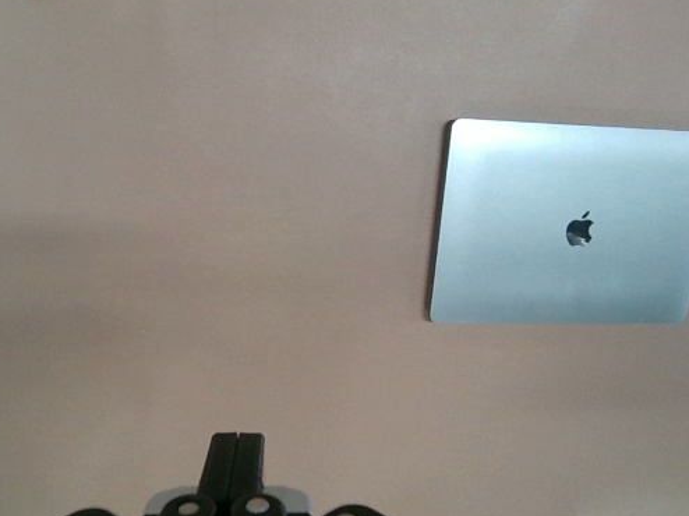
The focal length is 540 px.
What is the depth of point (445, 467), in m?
0.626
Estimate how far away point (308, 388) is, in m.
0.583
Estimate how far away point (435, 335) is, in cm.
58.4
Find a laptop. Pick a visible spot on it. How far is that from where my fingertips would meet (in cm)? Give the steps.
Where the fingertips would meet: pixel (238, 464), depth ≈ 16.4 cm
Laptop: pixel (572, 225), depth ≈ 56.6 cm
Ahead = object depth − fingertip depth = 56.6 − 16.4 = 40.2 cm
Right of the fingertips ≈ 32.7 cm
Down from the fingertips ≈ -9.9 cm
Straight-line distance = √(ahead² + right² + down²) = √(40.2² + 32.7² + (-9.9)²) = 52.8 cm
